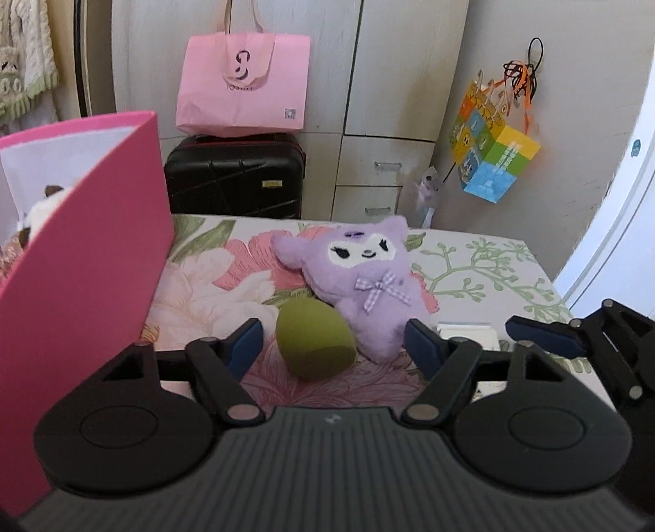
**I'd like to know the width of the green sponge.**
39 millimeters

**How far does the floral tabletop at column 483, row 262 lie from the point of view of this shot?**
273 millimeters

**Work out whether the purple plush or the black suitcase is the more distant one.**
the black suitcase

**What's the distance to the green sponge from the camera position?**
150 millimeters

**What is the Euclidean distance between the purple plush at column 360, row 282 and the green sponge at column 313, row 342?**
53 millimeters

